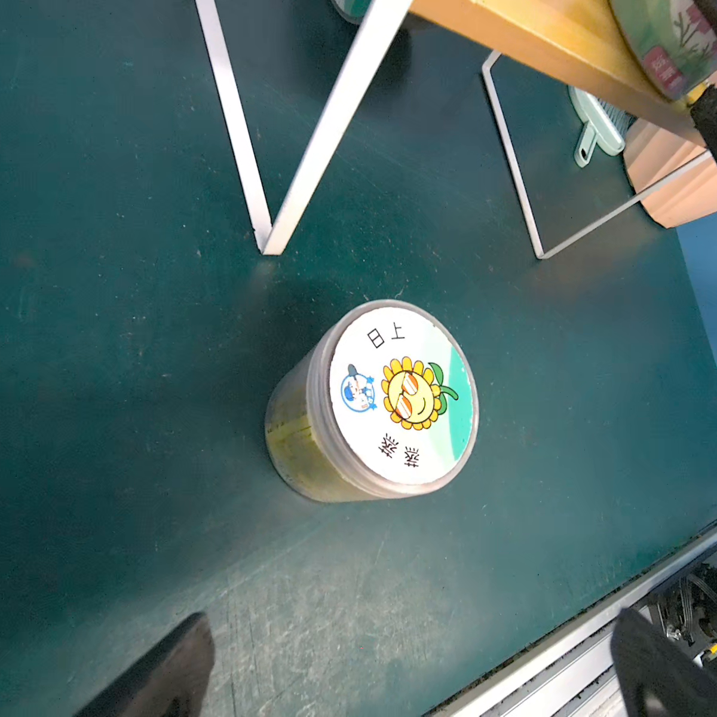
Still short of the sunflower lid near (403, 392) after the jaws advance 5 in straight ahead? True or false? false
